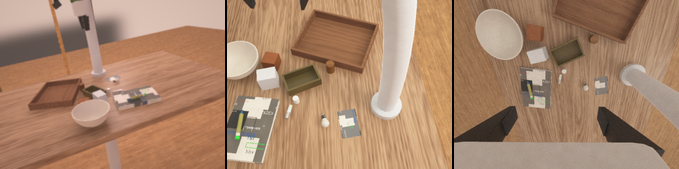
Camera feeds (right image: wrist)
| the cap at <563, 70>–the bulb at <585, 87> distance (centimeters) | 11.4 |
| estimated depth of the battery at <559, 78> (centimeters) | 43.9 |
| est. distance the cylinder at <593, 39> to the tray at <567, 52> (centimeters) | 10.5 |
